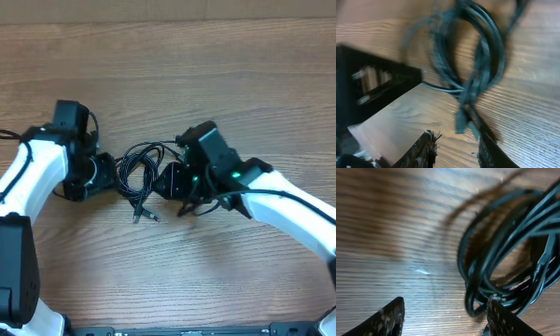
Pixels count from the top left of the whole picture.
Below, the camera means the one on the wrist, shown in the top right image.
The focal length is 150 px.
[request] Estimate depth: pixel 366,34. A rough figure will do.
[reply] 38 cm
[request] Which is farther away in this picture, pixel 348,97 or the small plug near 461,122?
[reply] the small plug near 461,122
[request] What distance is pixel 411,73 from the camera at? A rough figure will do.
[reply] 17 cm
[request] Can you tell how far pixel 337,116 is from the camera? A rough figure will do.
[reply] 13 cm
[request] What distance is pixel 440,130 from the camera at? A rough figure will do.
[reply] 24 cm
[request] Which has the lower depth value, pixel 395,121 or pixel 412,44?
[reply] pixel 412,44
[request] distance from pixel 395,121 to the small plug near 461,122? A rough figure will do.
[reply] 21 cm
